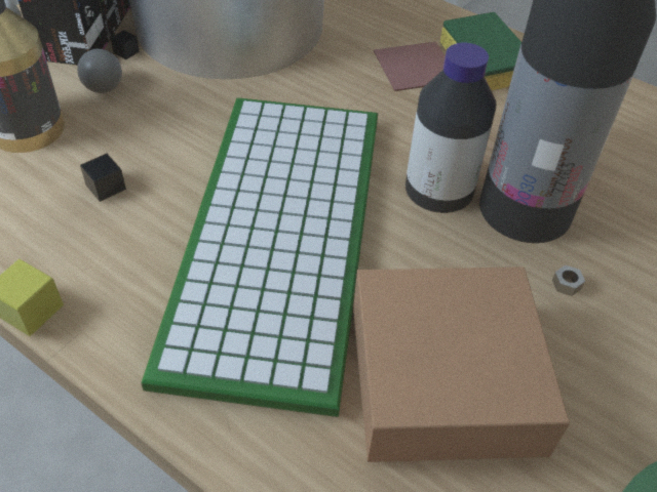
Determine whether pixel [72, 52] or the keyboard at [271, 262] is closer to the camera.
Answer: keyboard at [271, 262]
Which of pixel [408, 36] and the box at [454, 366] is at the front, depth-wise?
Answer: box at [454, 366]
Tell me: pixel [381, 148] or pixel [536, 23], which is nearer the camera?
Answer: pixel [536, 23]
